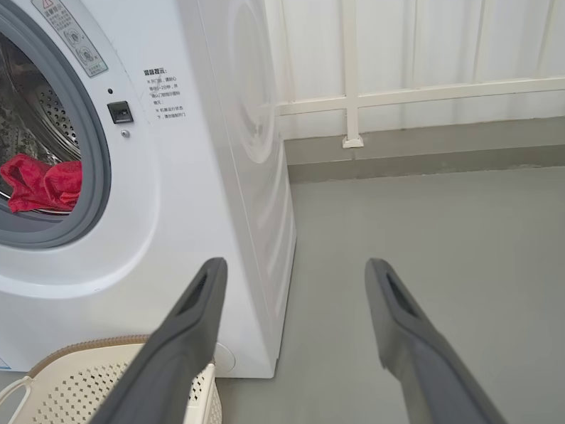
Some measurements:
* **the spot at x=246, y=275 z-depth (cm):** 45.8
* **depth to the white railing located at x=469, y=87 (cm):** 108.1
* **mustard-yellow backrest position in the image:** not visible
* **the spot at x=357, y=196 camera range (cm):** 106.3
